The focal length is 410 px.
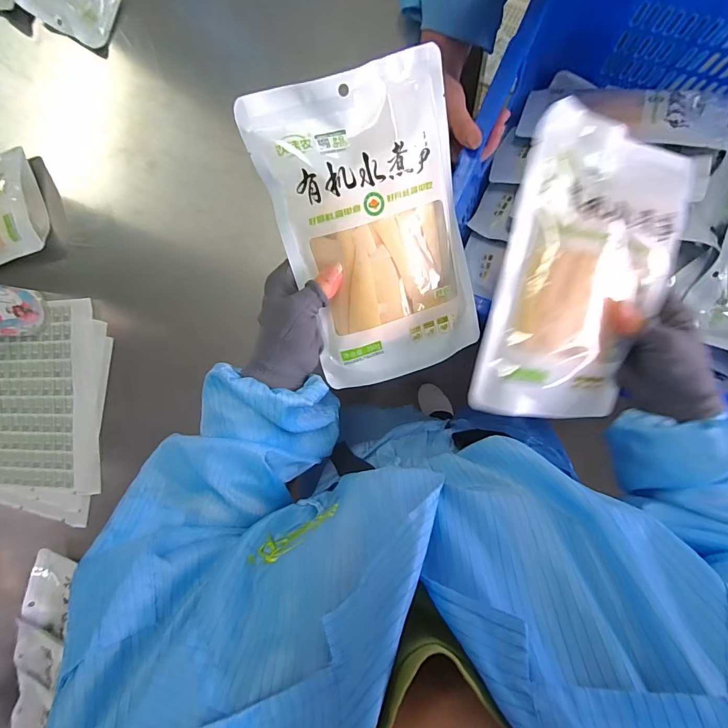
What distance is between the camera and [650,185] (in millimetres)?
354

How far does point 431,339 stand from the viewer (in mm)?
394

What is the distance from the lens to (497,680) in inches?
6.95

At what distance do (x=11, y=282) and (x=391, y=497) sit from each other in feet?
2.18

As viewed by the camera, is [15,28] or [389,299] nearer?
[389,299]

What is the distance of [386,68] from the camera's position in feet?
1.00

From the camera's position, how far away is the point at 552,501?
0.27 meters

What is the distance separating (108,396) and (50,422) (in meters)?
0.10

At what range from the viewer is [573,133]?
331mm

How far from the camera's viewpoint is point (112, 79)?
0.61m

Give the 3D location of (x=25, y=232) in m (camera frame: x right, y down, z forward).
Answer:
(-0.502, -0.195, 0.604)

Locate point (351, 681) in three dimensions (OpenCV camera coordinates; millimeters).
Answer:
(-6, 146, 188)

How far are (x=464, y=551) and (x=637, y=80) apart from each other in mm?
715

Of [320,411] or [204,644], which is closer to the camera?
[204,644]

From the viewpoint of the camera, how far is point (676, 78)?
561mm

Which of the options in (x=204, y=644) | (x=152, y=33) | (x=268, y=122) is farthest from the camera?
(x=152, y=33)

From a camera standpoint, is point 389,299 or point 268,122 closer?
point 268,122

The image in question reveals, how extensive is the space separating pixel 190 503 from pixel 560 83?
0.76m

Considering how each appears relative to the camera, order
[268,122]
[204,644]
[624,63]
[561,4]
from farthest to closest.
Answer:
[624,63], [561,4], [268,122], [204,644]

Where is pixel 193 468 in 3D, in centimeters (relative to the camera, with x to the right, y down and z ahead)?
(-14.6, 8.9, 34.7)

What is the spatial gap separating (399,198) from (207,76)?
105.9 cm

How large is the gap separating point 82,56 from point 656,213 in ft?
2.62

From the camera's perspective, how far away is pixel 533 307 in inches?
13.72
